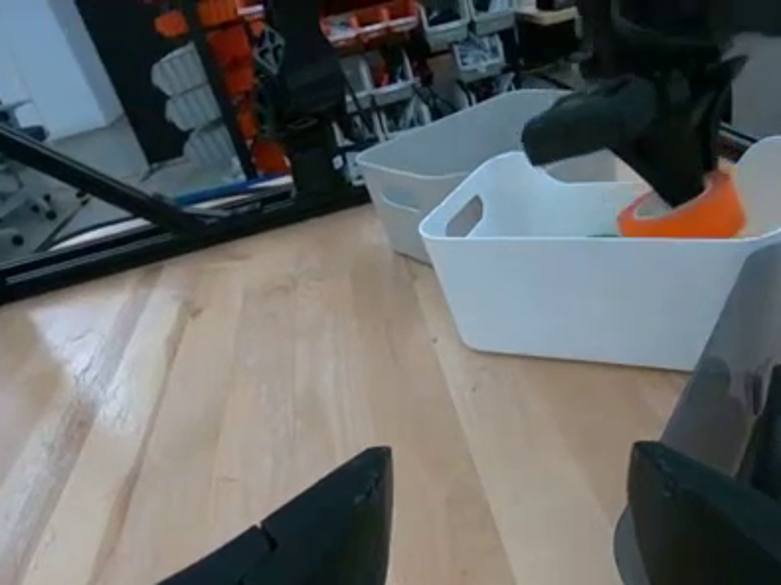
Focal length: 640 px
the orange tape side-to-side offset from the jaws: right by 128 millimetres
the orange tape forward offset from fingertips along the tool axis: 245 millimetres
up-down alignment to the orange tape, tool frame: up by 9 millimetres
